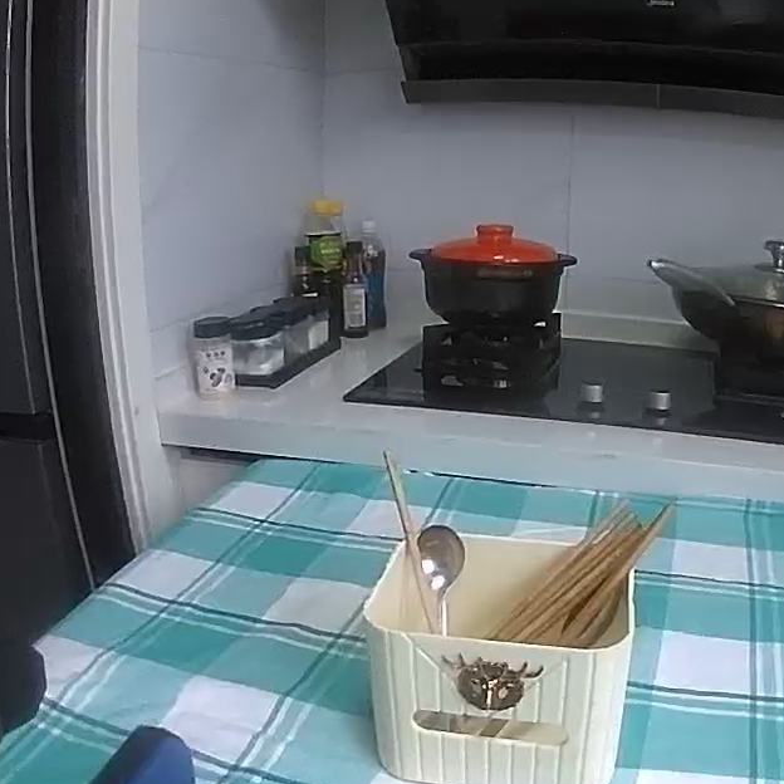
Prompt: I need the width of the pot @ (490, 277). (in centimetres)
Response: It's about 20.5 cm across.

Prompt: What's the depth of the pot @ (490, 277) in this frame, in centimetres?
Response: Maybe 105.9 cm.

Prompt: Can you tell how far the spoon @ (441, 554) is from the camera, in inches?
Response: Approximately 21.4 in.

